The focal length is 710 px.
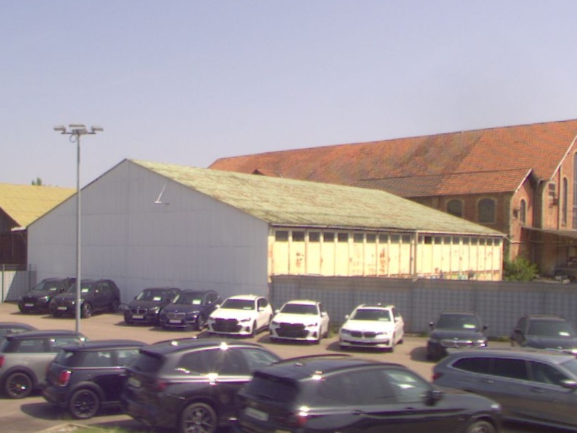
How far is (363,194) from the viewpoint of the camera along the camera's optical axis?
56638 mm

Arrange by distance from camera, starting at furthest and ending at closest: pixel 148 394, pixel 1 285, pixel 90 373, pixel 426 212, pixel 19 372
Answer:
pixel 426 212
pixel 1 285
pixel 19 372
pixel 90 373
pixel 148 394

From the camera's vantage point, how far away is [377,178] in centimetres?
7347

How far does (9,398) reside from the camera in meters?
15.6

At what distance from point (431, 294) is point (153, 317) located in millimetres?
12086

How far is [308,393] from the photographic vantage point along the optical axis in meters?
10.3

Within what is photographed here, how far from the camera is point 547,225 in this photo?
6385cm

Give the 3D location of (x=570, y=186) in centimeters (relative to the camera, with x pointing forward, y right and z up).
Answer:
(6863, 2446, 243)

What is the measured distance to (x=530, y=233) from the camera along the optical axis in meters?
62.1

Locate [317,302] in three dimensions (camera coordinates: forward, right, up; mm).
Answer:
(33100, 1240, -3793)

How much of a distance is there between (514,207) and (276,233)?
3060 cm

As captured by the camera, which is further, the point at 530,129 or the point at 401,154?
the point at 401,154

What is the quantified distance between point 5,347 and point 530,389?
1141 cm

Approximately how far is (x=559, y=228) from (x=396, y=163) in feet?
53.7

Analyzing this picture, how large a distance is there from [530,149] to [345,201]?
26.0 metres

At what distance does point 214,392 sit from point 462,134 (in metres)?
67.1

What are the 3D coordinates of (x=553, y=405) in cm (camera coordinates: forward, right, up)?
(1416, 486, -340)

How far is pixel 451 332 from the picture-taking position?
24109mm

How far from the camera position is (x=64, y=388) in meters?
13.8

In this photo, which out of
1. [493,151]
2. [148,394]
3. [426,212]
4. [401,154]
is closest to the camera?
[148,394]

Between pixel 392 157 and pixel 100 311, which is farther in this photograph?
pixel 392 157

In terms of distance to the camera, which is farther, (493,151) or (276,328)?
(493,151)

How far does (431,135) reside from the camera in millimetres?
78524
